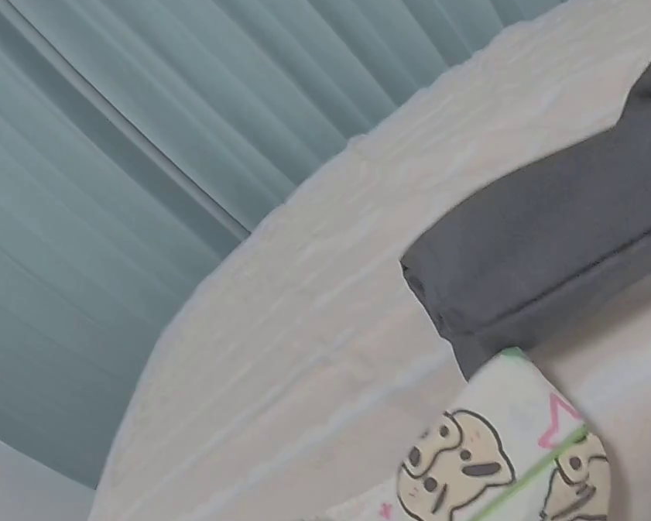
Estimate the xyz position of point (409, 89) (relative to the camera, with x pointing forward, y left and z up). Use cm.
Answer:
(114.4, -21.2, 49.4)

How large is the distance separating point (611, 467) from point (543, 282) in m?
0.063

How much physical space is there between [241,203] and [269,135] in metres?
0.218

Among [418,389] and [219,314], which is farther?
[219,314]

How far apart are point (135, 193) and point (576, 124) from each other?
4.280ft

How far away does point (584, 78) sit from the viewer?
32.6cm

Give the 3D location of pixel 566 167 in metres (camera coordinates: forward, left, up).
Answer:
(0.126, -0.080, 0.037)

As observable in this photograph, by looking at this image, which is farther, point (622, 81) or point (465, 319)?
point (622, 81)

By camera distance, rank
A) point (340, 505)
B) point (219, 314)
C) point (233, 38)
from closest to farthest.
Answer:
point (340, 505)
point (219, 314)
point (233, 38)

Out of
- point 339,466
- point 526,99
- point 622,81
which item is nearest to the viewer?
point 339,466

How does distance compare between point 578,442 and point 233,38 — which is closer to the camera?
point 578,442

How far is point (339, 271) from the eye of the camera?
398 millimetres

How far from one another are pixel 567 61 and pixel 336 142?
847mm

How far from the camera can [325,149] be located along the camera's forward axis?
1.219 metres

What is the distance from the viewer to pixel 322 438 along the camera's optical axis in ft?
0.743

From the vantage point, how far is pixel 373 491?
162 millimetres

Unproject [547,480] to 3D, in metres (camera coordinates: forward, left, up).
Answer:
(0.096, -0.065, -0.066)

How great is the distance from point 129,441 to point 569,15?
108.5 cm

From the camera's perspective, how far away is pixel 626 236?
3.90 inches

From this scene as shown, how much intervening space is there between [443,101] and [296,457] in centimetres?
59.7

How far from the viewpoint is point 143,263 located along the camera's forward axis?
1.403 metres

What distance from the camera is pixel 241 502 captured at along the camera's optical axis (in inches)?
9.82

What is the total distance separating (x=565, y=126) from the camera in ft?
0.907
